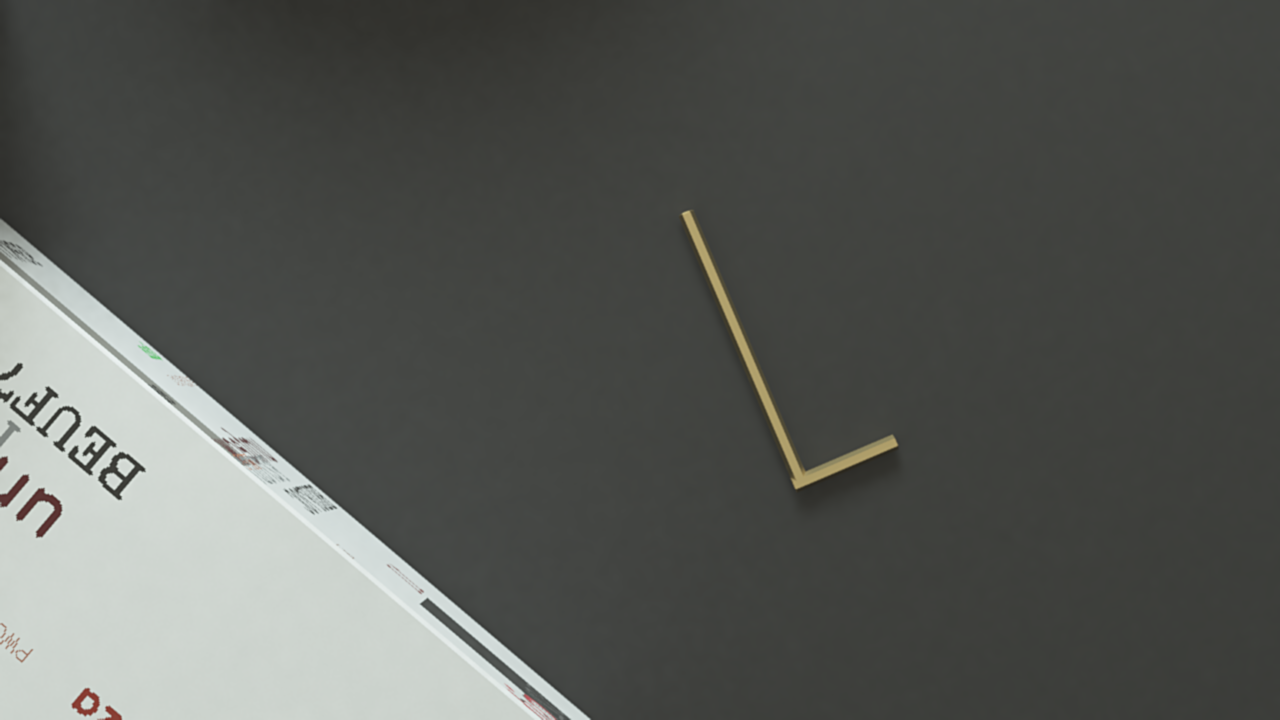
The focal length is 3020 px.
From where this photo was taken, how far away is the hex key @ (x=761, y=383), in millimeters? No need to be exact. ~673 millimeters
How far does the spot at pixel (x=186, y=444) lie from the point of view of this shot, in millimeters? No need to be exact. ~600 millimeters
What is the distance between the hex key @ (x=761, y=383) and the spot at pixel (x=560, y=591), measured point to point, in millimeters? No need to be exact. ~65 millimeters
camera to the spot at pixel (x=1191, y=311) distance pls
(Unit: millimeters) No need to be exact. ~677 millimeters
How far is the spot at pixel (x=560, y=591) from where the picture was taken, in millimeters? No need to be exact. ~675 millimeters
